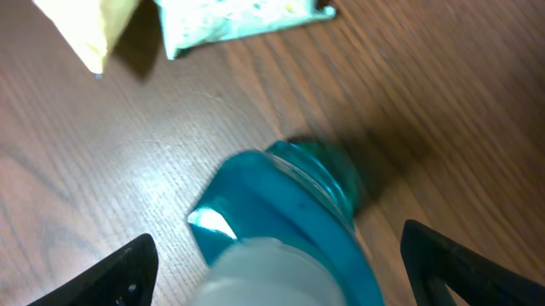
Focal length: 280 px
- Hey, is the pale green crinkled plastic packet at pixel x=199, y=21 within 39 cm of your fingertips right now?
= yes
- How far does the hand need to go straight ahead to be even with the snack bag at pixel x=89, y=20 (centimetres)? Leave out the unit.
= 12.1
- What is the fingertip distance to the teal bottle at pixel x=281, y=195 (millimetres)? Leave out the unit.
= 30
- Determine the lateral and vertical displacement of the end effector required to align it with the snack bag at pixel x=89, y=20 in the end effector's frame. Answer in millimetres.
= left: 116, then up: 75
